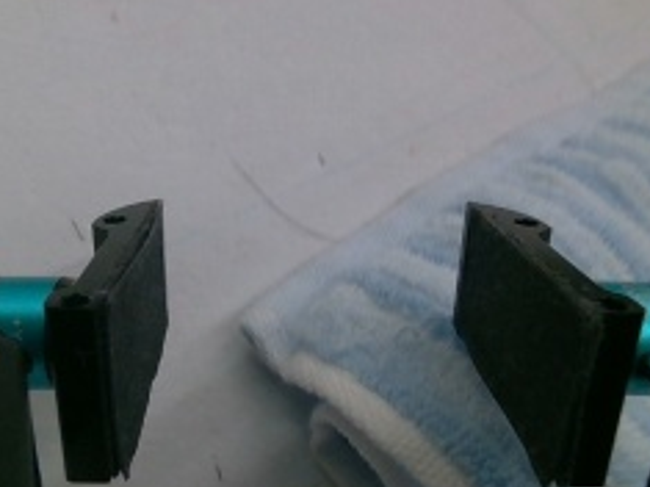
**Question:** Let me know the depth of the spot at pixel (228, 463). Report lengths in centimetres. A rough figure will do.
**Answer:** About 11 cm

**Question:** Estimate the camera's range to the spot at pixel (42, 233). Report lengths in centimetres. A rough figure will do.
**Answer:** About 12 cm

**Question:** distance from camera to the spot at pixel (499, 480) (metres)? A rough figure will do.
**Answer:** About 0.09 m

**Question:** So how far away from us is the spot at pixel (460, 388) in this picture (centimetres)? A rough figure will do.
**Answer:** About 10 cm

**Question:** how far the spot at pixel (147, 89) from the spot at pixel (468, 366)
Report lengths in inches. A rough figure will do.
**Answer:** About 4 in

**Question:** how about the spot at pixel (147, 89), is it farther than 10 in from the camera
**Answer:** No

